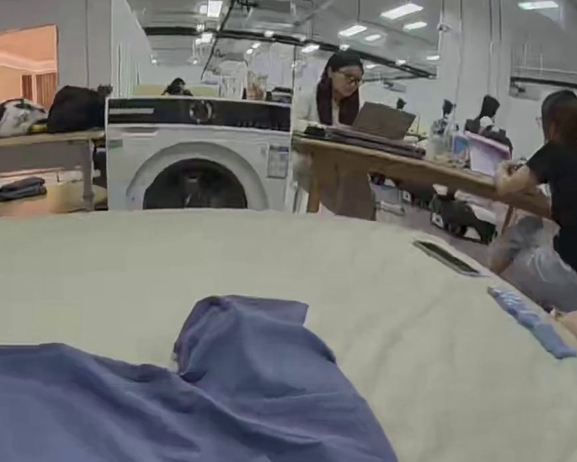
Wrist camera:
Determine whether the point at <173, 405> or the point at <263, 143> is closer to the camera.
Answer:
The point at <173, 405>.
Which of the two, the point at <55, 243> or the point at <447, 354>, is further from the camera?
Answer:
The point at <55, 243>.
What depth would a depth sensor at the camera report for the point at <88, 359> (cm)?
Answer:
24.6 cm.
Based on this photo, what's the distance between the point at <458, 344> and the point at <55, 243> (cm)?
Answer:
62.2 cm.
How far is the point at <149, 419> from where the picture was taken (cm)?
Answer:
21.3 cm.
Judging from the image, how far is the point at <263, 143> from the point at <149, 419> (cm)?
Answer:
107.8 cm.
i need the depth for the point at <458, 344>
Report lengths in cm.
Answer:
44.4 cm.
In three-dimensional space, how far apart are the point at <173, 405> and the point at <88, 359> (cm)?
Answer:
8.1 cm.
